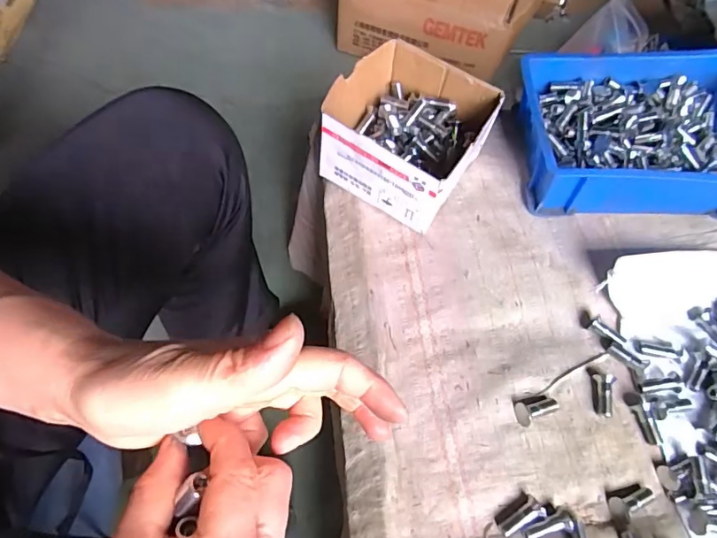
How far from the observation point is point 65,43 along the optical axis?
3.622 feet

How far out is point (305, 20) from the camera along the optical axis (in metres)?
1.185

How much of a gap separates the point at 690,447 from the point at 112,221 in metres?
0.498

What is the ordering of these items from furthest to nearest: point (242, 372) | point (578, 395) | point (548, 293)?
point (548, 293), point (578, 395), point (242, 372)

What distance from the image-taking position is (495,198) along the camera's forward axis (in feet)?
1.734

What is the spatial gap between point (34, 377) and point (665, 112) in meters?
0.610

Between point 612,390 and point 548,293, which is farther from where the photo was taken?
point 548,293

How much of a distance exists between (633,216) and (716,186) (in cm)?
8.2

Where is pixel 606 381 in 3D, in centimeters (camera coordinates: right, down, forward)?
(21.7, 9.9, 41.7)

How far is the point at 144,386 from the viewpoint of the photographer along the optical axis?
0.185 meters

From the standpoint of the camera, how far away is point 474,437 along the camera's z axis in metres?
0.395

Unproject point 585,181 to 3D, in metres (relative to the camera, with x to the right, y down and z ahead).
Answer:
(0.218, -0.084, 0.462)

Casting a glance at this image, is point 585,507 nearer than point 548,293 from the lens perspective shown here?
Yes

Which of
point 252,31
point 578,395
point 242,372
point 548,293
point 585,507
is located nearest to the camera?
point 242,372

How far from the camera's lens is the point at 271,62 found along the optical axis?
1.121 meters

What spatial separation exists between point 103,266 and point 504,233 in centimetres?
36.1

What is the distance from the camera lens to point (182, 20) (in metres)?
1.192

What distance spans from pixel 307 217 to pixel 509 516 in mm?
449

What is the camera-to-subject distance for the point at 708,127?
0.526 metres

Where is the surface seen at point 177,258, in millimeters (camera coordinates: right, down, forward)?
(-143, -8, 402)

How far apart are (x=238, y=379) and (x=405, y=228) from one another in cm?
33.9

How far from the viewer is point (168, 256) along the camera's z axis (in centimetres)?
39.5
